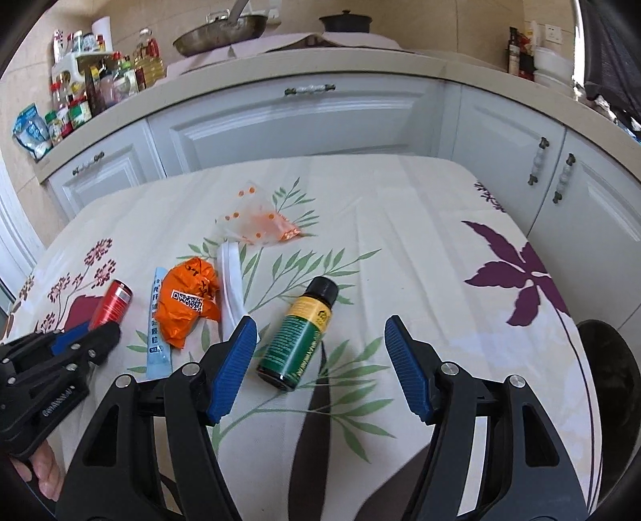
For the white-and-blue wrapper located at (x=159, y=351), the stationary target, which direction must the green bottle be moved horizontally in the image?
(1) right
(2) left
-> 2
The orange wrapper located at (x=190, y=286) is the destination. Which way should the green bottle be pushed: left or right?
(1) left
(2) right
-> 1
Does the green bottle come in narrower than 2 inches?
(1) No
(2) Yes
-> 2
